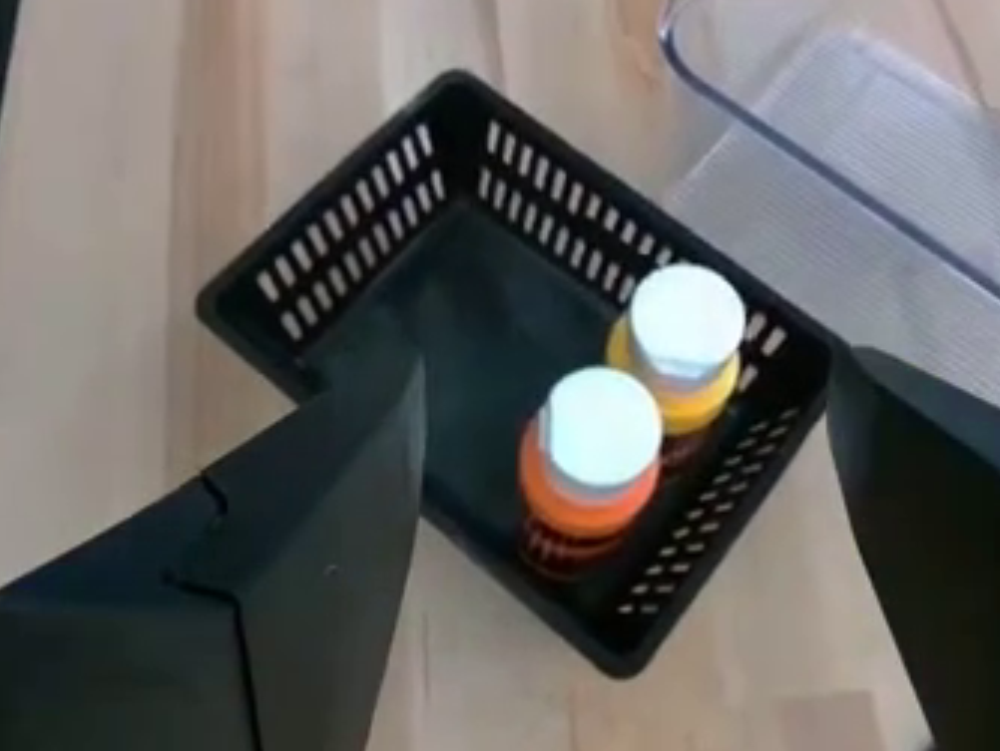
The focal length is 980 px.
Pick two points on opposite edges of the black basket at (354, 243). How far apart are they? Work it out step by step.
Physical size: about 15.5 cm
Edges: (333, 170), (744, 527)
Size in the image = sqrt((744 - 333)^2 + (527 - 170)^2) = 544 px
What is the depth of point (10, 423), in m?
0.305
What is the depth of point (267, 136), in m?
0.360
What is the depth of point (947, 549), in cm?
8.2
